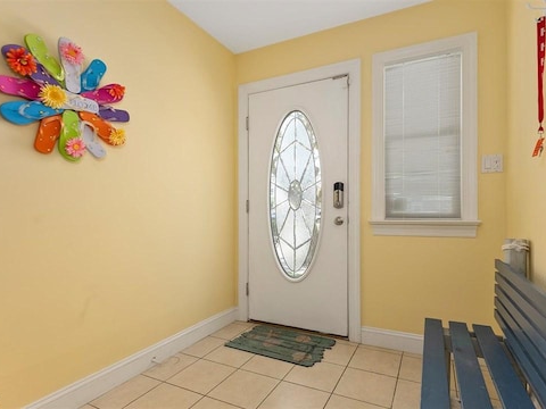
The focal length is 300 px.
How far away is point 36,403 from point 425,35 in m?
3.24

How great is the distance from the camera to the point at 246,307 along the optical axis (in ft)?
9.43

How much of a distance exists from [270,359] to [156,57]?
230cm

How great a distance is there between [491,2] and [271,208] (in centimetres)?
224

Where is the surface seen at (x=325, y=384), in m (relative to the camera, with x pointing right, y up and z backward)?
(0.33, -1.10, -1.81)

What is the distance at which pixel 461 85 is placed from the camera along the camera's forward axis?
203cm

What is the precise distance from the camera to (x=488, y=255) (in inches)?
76.5

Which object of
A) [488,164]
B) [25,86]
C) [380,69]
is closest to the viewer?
[25,86]

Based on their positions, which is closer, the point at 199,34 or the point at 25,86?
the point at 25,86

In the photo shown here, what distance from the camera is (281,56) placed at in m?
2.72

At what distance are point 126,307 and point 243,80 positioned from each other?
219 cm

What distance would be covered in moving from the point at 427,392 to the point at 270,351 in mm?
1410

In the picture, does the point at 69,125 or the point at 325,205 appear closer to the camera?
the point at 69,125

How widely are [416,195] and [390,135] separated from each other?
1.66ft

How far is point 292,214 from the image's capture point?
2673 mm

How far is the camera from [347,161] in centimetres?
240

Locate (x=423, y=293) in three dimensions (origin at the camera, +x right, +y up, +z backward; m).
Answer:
(1.11, -0.66, -2.12)

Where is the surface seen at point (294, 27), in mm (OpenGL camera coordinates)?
(186, 1486, -2501)

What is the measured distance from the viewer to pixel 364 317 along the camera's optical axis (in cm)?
234

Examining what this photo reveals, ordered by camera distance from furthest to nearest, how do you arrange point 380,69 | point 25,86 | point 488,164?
1. point 380,69
2. point 488,164
3. point 25,86

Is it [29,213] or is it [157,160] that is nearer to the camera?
[29,213]

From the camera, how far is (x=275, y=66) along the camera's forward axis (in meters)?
2.75

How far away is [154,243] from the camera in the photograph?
7.10ft
